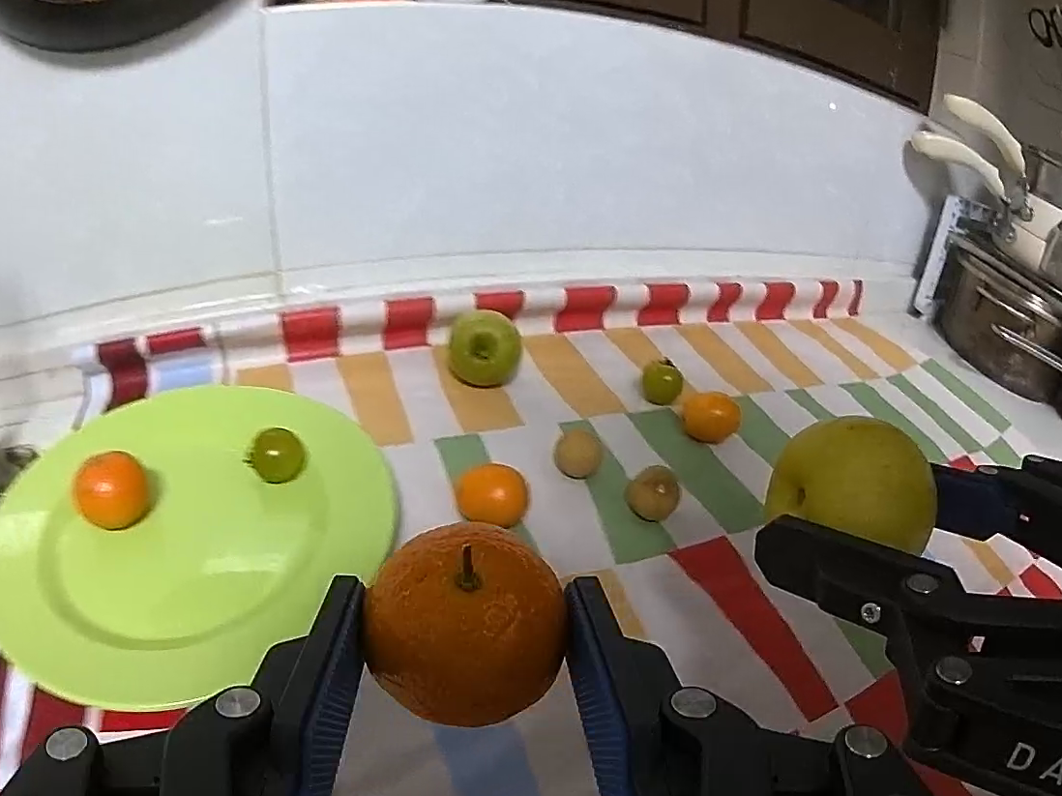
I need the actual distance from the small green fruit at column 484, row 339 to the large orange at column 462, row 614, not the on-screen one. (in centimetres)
I get 28.9 cm.
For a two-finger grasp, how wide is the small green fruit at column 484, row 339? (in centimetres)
Probably around 4.6 cm.
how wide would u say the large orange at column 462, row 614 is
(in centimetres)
3.8 cm wide.
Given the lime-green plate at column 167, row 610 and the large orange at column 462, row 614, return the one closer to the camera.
The large orange is closest.
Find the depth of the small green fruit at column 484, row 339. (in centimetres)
About 37.0 cm.
